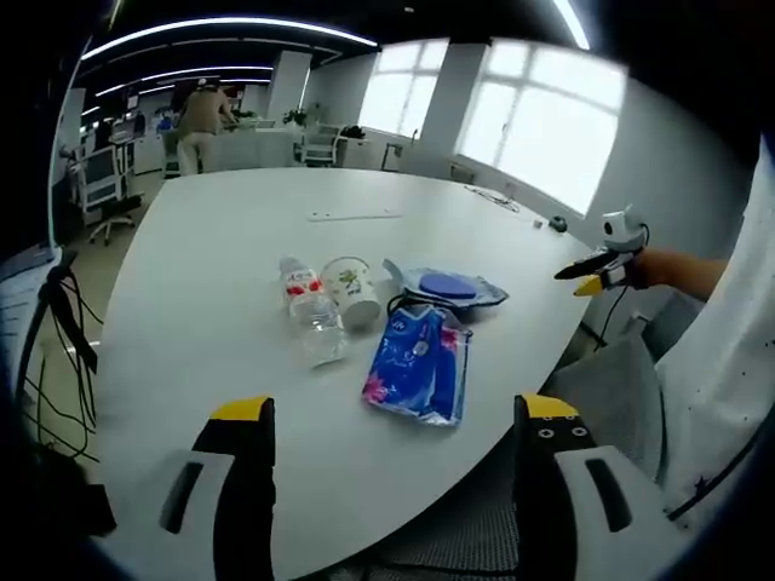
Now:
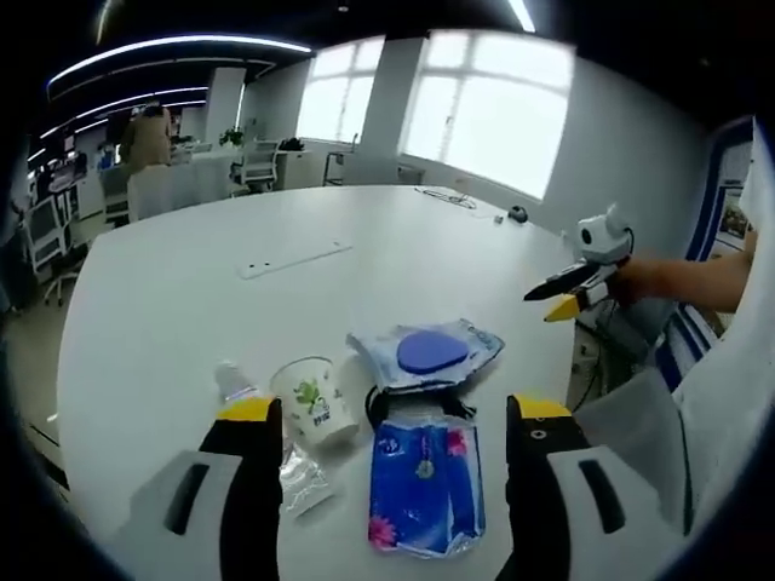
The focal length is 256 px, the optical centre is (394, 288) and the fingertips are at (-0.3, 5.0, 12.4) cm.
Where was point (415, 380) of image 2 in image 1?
[429, 295]
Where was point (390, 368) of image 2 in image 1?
[412, 286]
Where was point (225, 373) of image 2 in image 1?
[288, 263]
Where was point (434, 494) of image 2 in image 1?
[422, 368]
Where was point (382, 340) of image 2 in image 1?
[411, 271]
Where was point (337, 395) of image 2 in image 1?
[369, 283]
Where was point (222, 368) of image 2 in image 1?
[285, 260]
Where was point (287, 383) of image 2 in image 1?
[335, 269]
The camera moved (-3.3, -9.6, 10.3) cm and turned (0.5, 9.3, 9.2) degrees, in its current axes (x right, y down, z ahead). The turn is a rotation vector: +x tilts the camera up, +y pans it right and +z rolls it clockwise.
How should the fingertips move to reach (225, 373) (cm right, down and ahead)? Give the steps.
In image 1: (288, 263)
Lens distortion: too large to triangulate
Depth ≈ 21.7 cm
Right of the camera ≈ -17.9 cm
Down from the camera ≈ 9.0 cm
Offset = (right, down, depth) − fingertips = (-17.9, 9.0, 21.7) − (-0.3, 5.0, 12.4) = (-17.6, 4.0, 9.3) cm
Would the fingertips close on that exact spot? no
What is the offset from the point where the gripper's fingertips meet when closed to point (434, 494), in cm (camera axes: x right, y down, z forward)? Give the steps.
In image 1: (422, 368)
Lens distortion: too large to triangulate
Depth ≈ 17.0 cm
Right of the camera ≈ 3.5 cm
Down from the camera ≈ 18.3 cm
Offset = (right, down, depth) − fingertips = (3.5, 18.3, 17.0) − (-0.3, 5.0, 12.4) = (3.8, 13.3, 4.6) cm
Would the fingertips close on that exact spot? no
